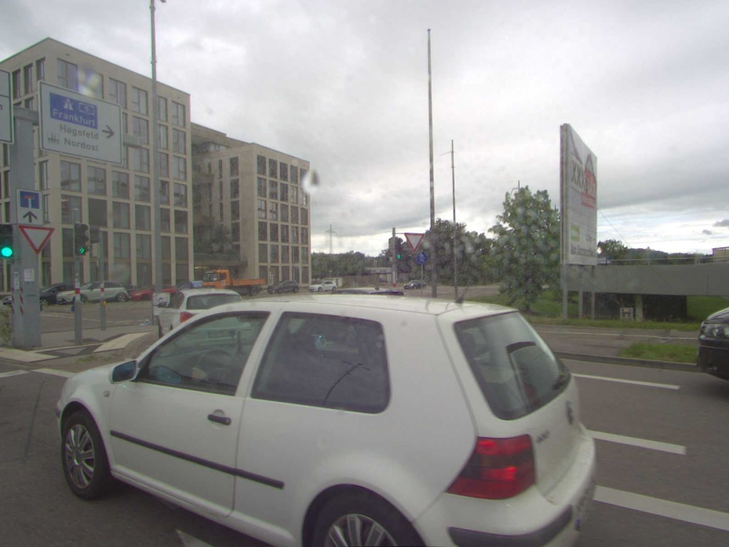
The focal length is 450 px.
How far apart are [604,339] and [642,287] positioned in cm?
1194

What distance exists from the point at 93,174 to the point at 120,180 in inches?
228

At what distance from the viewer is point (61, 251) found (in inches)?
1974

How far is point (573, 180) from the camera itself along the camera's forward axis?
46.2 ft

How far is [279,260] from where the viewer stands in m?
78.9

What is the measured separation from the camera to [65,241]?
50.5 metres

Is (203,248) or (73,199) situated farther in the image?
(203,248)

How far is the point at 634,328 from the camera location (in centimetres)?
1214

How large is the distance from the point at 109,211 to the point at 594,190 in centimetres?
5416

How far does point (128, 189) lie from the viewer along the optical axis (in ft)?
187

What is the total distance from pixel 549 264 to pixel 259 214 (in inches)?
2187

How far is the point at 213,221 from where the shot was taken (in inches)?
3101

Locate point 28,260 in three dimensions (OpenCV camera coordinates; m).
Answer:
(-38.13, -1.42, 53.14)

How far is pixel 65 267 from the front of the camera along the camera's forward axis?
50.5m

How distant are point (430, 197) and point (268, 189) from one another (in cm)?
6228

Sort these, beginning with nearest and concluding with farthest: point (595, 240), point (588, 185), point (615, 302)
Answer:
point (588, 185) < point (595, 240) < point (615, 302)

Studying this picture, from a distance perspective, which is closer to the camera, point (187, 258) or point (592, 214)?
point (592, 214)

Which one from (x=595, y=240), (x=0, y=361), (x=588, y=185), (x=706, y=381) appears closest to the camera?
(x=706, y=381)

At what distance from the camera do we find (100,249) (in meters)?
16.7

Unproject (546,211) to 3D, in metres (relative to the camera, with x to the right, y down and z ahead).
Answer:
(12.01, -3.91, 28.92)

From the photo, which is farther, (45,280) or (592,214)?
(45,280)

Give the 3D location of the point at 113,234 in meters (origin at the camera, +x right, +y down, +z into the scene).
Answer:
(-29.67, -4.36, 54.85)

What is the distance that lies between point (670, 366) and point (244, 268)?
7254 centimetres
